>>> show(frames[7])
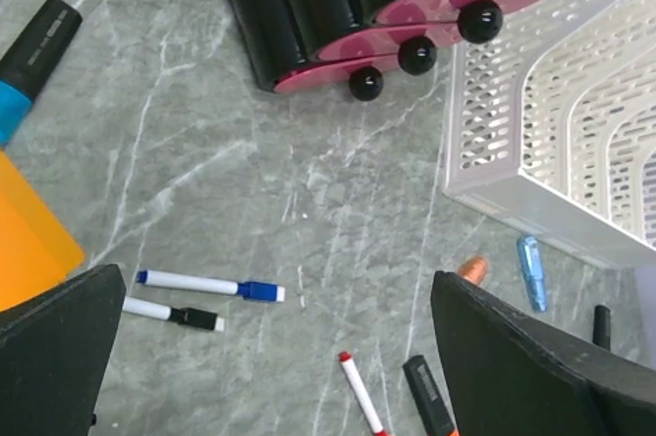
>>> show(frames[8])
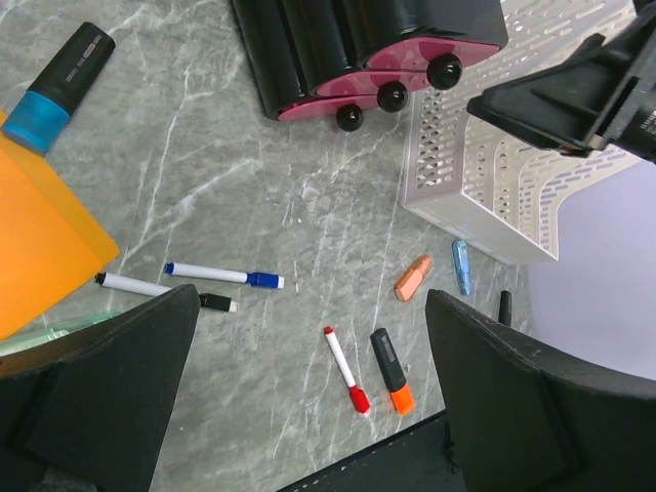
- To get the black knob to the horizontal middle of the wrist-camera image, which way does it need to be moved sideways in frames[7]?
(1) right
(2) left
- 2
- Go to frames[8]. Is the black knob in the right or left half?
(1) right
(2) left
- 1
